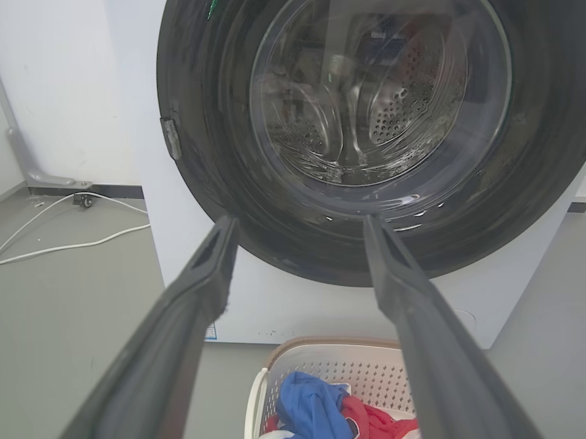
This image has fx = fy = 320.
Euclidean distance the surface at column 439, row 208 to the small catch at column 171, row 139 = 34.8 cm
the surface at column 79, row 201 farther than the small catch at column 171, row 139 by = 72.5 cm
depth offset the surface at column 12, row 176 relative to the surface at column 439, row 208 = 62.4 cm
